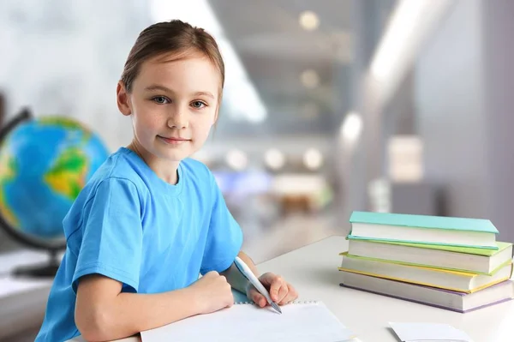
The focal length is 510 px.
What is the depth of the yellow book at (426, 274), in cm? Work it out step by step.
Opposite edges: (338, 269), (509, 278)
Actual span ~ 24.3 cm
Span in pixels = sqrt((509 - 338)**2 + (278 - 269)**2) = 171 px
Distance from the camera = focal length * actual span / span in pixels = 510 * 24.3 / 171 = 72.5 cm
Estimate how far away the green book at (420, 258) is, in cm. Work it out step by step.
Opposite edges: (348, 253), (512, 256)
Actual span ~ 23.2 cm
Span in pixels = sqrt((512 - 348)**2 + (256 - 253)**2) = 164 px
Distance from the camera = focal length * actual span / span in pixels = 510 * 23.2 / 164 = 72.1 cm
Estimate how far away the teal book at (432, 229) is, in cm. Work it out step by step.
Opposite edges: (350, 222), (498, 232)
Actual span ~ 21.8 cm
Span in pixels = sqrt((498 - 350)**2 + (232 - 222)**2) = 148 px
Distance from the camera = focal length * actual span / span in pixels = 510 * 21.8 / 148 = 75.1 cm
